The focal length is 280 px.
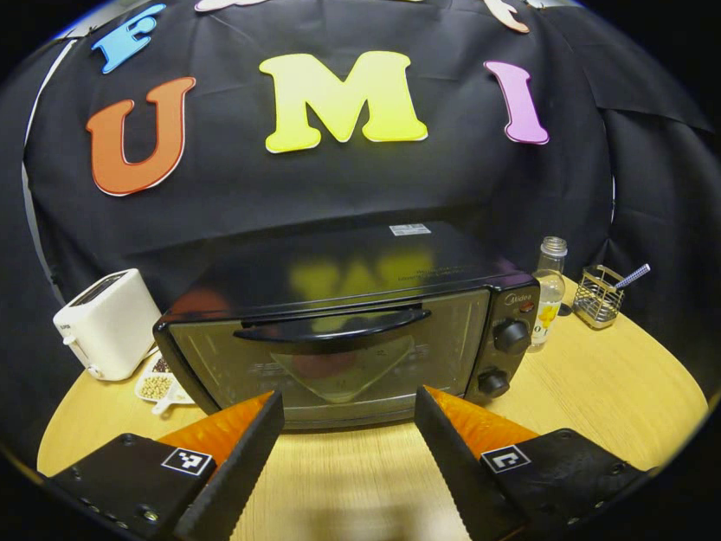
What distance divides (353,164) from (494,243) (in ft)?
1.252

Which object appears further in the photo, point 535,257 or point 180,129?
point 535,257

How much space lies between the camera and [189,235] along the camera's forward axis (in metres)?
0.478

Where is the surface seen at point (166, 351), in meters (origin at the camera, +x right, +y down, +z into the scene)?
(-0.160, 0.075, 0.178)

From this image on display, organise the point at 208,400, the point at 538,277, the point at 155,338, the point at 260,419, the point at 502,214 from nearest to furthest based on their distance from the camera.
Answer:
the point at 260,419 → the point at 155,338 → the point at 208,400 → the point at 538,277 → the point at 502,214

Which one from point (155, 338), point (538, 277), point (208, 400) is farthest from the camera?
point (538, 277)

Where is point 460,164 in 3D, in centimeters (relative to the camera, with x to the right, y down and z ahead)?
(21.6, -25.9, 52.6)

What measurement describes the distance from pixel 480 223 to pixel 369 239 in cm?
38.0

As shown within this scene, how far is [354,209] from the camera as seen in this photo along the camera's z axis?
1.719 feet

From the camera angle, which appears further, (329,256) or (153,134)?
(153,134)

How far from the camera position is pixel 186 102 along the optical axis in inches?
15.07

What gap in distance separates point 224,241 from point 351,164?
0.303 meters

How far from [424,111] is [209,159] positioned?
452mm

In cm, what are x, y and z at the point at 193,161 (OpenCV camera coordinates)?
(-32.7, -24.9, 43.5)

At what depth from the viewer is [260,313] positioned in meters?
0.176

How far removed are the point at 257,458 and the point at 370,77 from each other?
660mm

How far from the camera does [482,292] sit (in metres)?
0.186

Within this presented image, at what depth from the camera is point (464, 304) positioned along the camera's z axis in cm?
18.9

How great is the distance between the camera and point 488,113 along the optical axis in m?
0.494

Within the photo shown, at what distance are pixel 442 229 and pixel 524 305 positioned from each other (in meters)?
0.161

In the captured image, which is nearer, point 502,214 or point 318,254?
point 318,254

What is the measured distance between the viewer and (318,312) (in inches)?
7.01

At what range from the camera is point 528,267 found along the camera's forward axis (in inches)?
25.46
